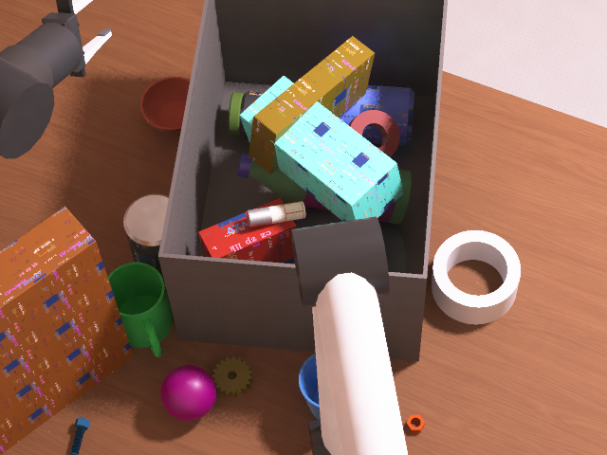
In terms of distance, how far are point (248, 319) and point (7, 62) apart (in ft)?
1.462

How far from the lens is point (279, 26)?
1.842m

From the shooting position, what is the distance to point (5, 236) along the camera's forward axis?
1.857 m

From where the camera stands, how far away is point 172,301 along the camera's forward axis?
1.680m

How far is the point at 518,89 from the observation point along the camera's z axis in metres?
2.824

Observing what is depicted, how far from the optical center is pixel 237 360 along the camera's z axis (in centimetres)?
174.3

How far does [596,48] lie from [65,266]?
1.654 m

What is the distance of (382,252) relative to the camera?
4.007 feet

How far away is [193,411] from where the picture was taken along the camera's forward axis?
1.677 meters

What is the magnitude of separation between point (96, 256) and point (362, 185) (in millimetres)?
324

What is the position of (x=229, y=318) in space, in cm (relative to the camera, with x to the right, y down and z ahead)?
(-9.0, 11.0, 170.4)

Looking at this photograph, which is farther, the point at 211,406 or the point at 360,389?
the point at 211,406

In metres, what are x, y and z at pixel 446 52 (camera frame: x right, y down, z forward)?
(0.289, -0.355, 2.874)

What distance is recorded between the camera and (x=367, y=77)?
1.796 meters

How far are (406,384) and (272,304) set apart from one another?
0.677ft

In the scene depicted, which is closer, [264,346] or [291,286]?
[291,286]

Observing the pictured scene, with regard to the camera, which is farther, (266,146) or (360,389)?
(266,146)
